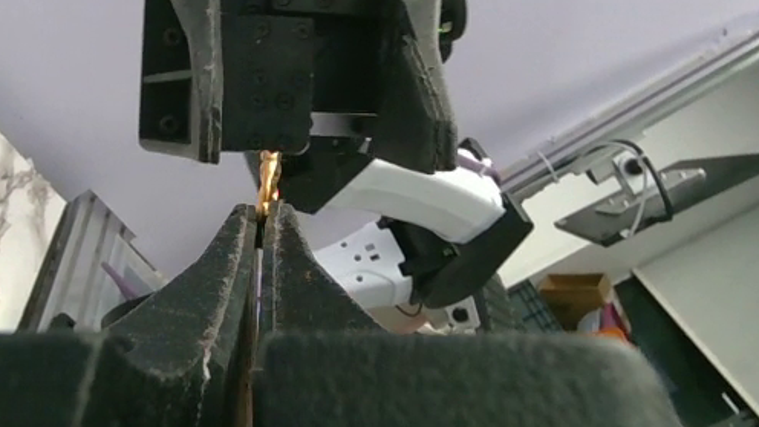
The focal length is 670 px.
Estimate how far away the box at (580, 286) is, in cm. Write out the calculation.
Actual size ≈ 25.3 cm
Edge pixels: (551, 309), (597, 274)
Apparent size = √((597 − 551)² + (309 − 274)²) = 58 px
Depth = focal length × actual size / apparent size = 670 × 25.3 / 58 = 292.3 cm
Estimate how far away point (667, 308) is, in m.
2.80
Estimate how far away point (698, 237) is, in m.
2.94
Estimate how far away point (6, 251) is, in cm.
64.4
